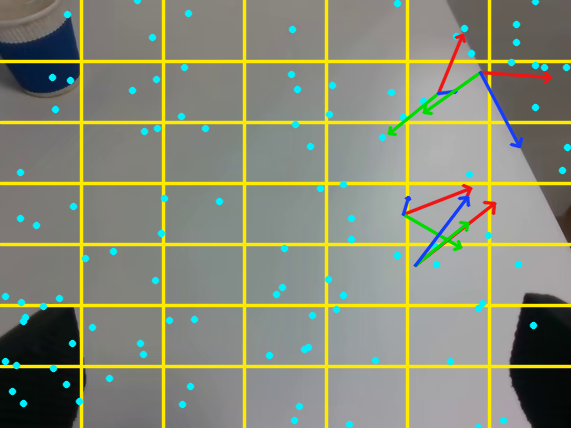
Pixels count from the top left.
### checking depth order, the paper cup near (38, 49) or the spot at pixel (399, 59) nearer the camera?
the paper cup near (38, 49)

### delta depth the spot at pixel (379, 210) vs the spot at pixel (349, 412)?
9.8 cm

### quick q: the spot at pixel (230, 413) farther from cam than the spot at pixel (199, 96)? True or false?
false

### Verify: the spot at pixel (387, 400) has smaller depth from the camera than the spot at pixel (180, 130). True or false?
true

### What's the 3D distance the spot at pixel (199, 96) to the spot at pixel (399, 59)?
20.8 cm

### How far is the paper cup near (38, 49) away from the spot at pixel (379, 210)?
31.9 cm

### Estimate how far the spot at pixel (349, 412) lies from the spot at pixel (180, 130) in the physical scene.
28.3 cm

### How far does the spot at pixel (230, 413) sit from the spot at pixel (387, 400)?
9.7 cm

